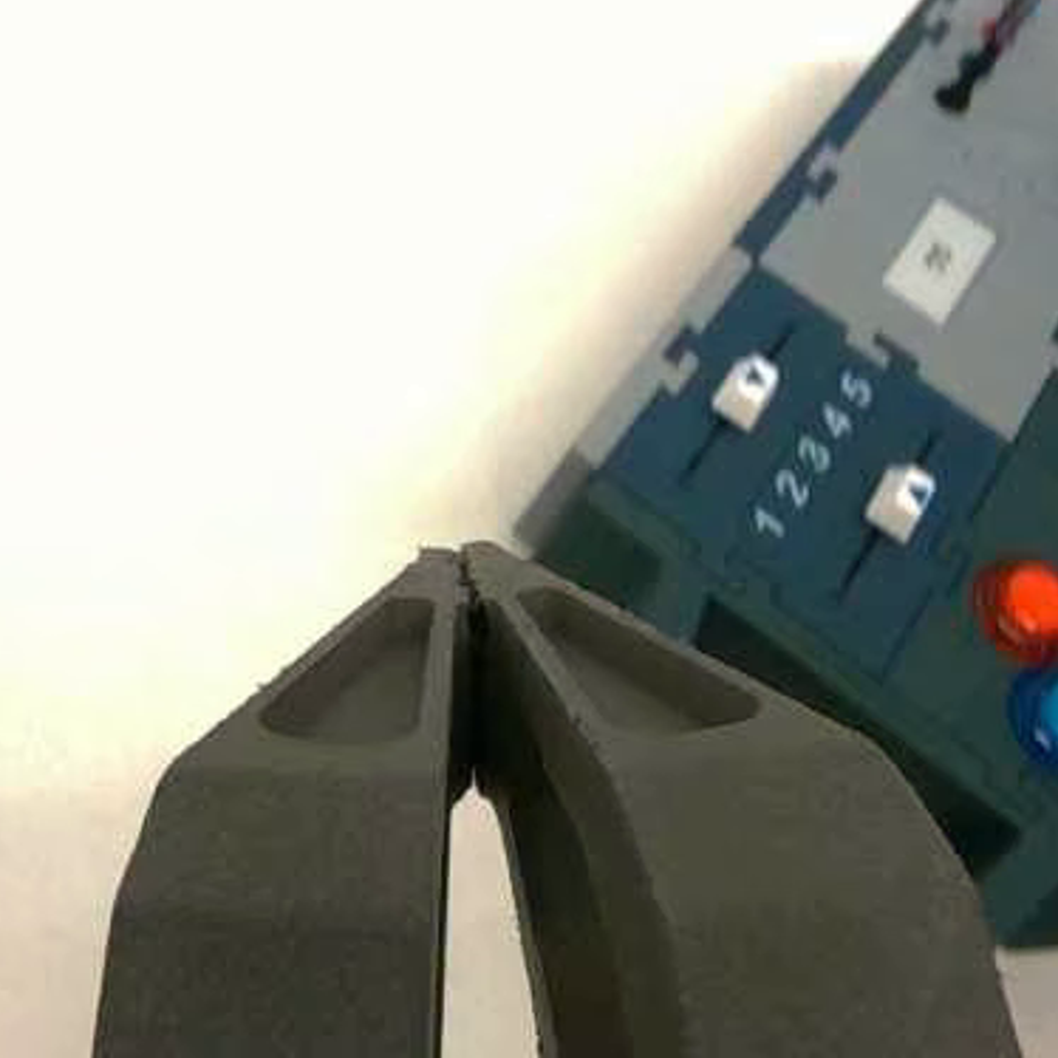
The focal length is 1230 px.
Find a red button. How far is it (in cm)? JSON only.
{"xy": [1022, 598], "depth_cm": 36.1}
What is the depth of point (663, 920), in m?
0.070
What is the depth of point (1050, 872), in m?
0.333
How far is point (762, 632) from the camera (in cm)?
35.3
